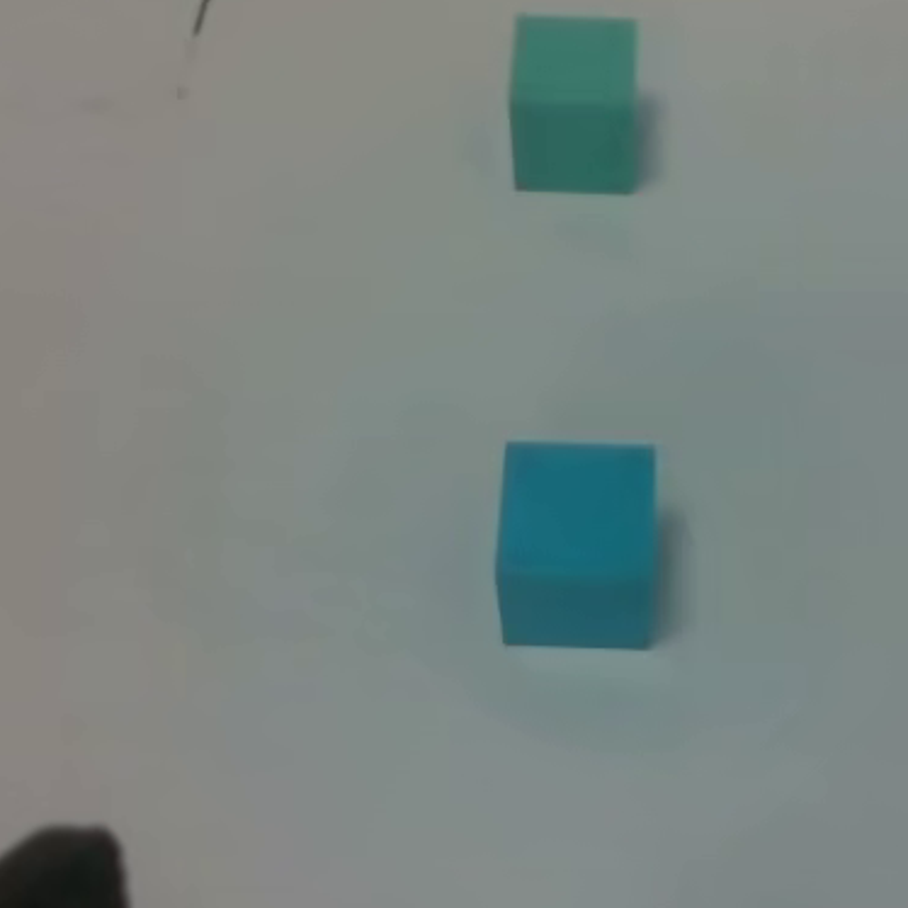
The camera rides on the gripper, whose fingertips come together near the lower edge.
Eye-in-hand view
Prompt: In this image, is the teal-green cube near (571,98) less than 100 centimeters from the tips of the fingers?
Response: yes

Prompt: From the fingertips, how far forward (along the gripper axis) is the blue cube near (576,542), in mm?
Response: 243

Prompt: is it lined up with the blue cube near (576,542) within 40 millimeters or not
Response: no

